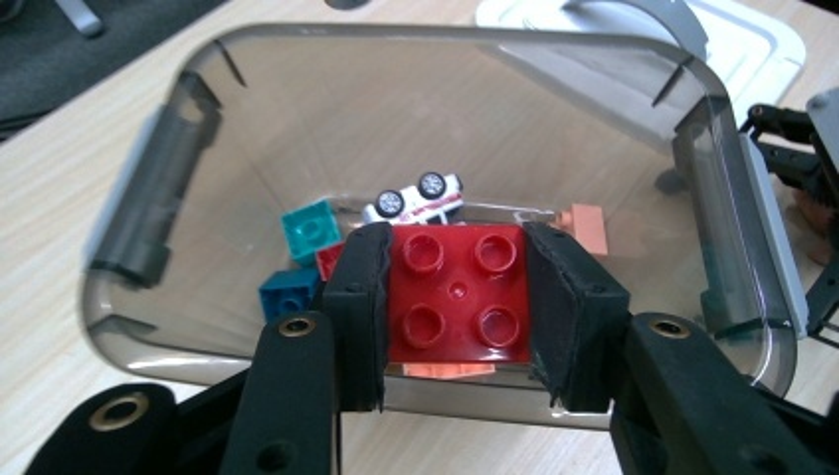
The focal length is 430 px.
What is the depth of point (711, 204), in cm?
16.7
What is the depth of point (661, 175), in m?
0.215
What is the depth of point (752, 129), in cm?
26.4
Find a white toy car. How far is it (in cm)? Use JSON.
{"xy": [418, 204], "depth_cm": 25.6}
